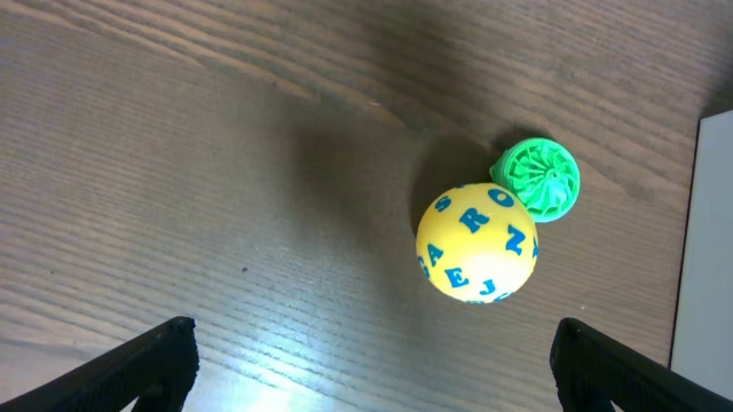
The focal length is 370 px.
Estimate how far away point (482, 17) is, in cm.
25.5
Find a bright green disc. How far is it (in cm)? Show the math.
Location: (535, 169)
Opposite edges: (512, 147), (572, 206)
Span in pixels = √((572 - 512)² + (206 - 147)²) = 84 px
True span ≈ 5.0 cm
Depth = focal length × true span / span in pixels = 370 × 5.0 / 84 = 22.0 cm
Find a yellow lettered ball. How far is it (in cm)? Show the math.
Location: (477, 230)
Opposite edges: (435, 201), (521, 287)
Span in pixels = √((521 - 435)² + (287 - 201)²) = 122 px
True span ≈ 6.2 cm
Depth = focal length × true span / span in pixels = 370 × 6.2 / 122 = 18.8 cm
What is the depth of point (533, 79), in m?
0.26
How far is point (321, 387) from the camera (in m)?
0.23
